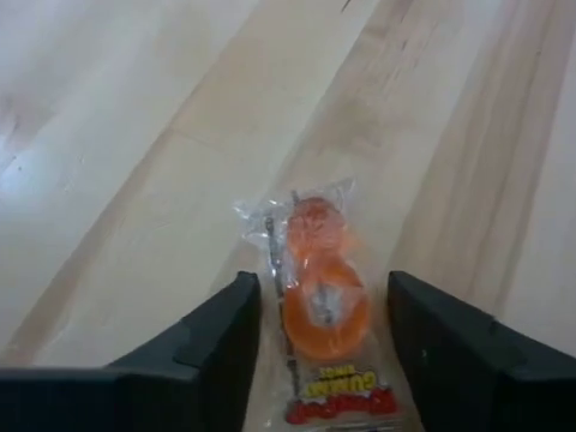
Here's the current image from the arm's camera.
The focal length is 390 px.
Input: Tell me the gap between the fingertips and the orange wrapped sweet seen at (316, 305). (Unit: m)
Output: 0.006m
